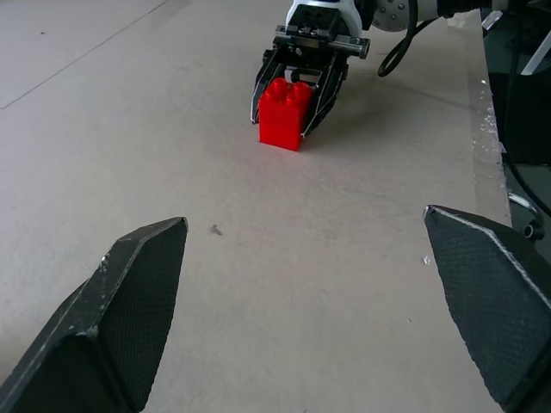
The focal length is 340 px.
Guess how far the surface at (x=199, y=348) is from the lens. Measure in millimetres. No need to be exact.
Close to 162 mm.
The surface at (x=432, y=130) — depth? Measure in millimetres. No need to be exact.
284 mm or so.
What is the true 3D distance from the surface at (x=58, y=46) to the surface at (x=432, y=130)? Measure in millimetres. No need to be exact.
Just about 383 mm.
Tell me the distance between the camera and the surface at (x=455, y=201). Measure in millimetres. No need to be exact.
I'd estimate 232 mm.
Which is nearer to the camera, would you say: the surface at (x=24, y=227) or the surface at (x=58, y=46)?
The nearer one is the surface at (x=24, y=227).
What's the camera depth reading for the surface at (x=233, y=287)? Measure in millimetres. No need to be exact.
It's about 184 mm away.
